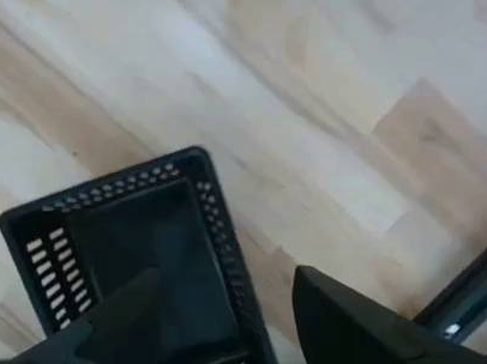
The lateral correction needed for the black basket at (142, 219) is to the left.
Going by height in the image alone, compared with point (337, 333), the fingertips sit higher.
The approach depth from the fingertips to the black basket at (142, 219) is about 0.141 m.
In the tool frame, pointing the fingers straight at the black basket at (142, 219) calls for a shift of 0.042 m to the left and 0.035 m down.
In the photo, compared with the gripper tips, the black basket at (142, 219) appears higher.
